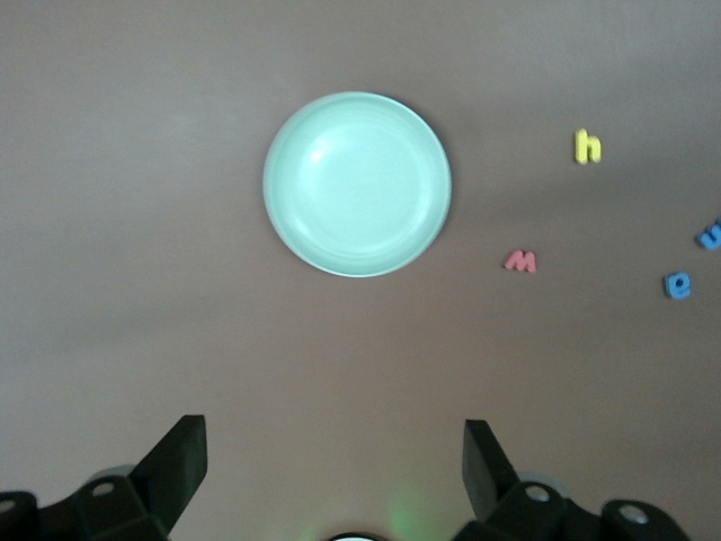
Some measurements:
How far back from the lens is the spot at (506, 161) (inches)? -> 19.1 in
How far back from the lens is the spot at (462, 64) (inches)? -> 17.8 in
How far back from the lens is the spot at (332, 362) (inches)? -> 22.7 in
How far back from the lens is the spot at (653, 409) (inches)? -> 23.3 in
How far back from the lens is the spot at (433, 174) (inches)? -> 18.8 in
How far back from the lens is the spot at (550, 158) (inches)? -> 19.0 in
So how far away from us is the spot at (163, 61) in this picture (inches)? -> 17.9 in
